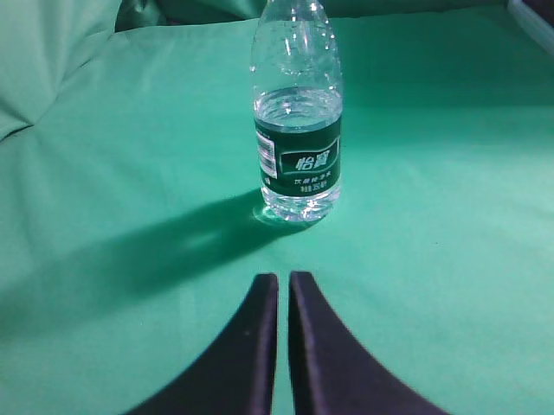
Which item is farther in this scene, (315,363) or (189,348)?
(189,348)

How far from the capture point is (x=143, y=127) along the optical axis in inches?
17.49

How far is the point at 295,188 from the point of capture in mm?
290

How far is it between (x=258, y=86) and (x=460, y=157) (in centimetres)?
19.8

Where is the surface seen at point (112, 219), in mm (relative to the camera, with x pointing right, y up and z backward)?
(-130, -20, -337)

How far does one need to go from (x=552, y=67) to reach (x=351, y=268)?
375mm

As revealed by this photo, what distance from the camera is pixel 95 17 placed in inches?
22.31

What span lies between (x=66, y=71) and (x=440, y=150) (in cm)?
45.3

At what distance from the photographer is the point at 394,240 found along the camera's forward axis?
29.6 centimetres

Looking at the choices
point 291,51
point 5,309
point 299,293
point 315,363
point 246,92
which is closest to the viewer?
point 315,363

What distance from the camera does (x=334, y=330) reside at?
87 mm

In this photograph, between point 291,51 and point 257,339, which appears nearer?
point 257,339

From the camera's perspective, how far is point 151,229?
32.5cm

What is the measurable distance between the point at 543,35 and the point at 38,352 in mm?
625

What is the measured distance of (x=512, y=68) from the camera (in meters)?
0.48

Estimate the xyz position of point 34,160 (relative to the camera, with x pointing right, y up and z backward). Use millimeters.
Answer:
(-232, 32, -411)

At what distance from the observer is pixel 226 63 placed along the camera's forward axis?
1.825ft

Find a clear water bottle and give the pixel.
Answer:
(298,130)
